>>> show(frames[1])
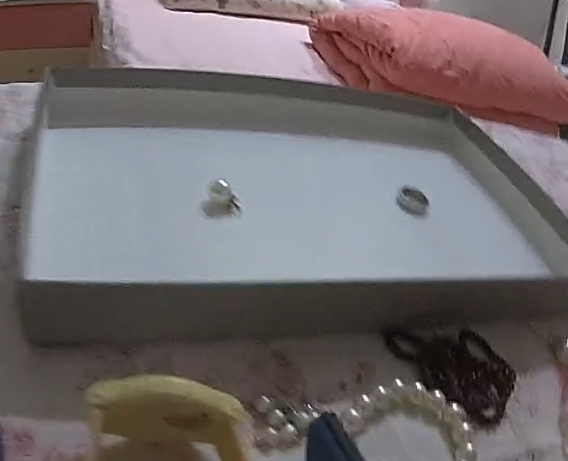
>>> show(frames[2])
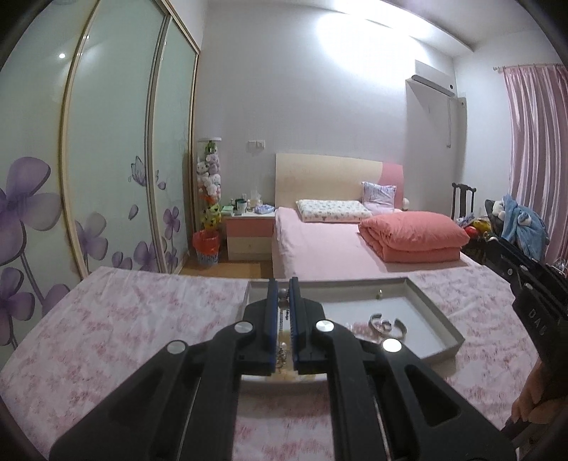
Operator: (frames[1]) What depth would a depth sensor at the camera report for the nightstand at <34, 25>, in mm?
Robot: In camera coordinates, the nightstand at <34, 25> has a depth of 1624 mm.
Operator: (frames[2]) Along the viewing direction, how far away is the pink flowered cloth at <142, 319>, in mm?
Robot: The pink flowered cloth at <142, 319> appears at a camera distance of 295 mm.
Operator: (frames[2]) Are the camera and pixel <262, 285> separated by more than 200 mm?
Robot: Yes.
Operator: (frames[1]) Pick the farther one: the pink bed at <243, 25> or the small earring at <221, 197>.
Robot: Of the two, the pink bed at <243, 25> and the small earring at <221, 197>, the farther is the pink bed.
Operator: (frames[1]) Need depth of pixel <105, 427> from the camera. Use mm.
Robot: The z-distance from the camera to pixel <105, 427> is 144 mm.
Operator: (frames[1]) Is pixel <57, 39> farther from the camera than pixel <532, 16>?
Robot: No.
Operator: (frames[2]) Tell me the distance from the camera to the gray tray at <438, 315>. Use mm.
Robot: In camera coordinates, the gray tray at <438, 315> has a depth of 287 mm.
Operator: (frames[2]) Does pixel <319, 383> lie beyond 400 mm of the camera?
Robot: No.
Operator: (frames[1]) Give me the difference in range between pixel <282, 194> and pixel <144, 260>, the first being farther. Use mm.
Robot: Compared with pixel <144, 260>, pixel <282, 194> is farther from the lens by 73 mm.
